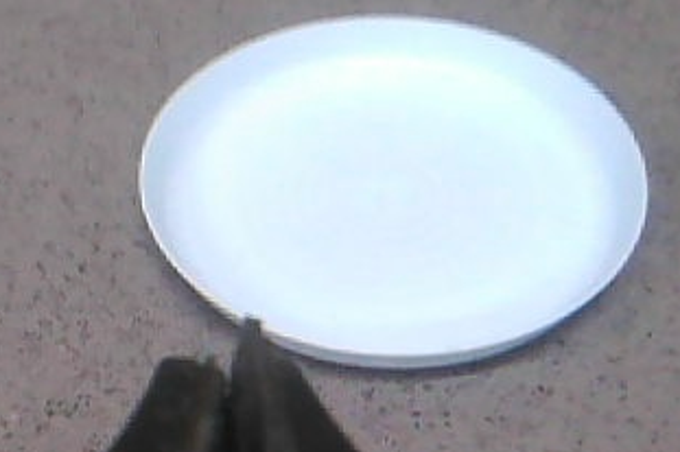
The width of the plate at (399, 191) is 7.1 inches.
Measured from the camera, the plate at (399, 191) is 16.3 inches away.
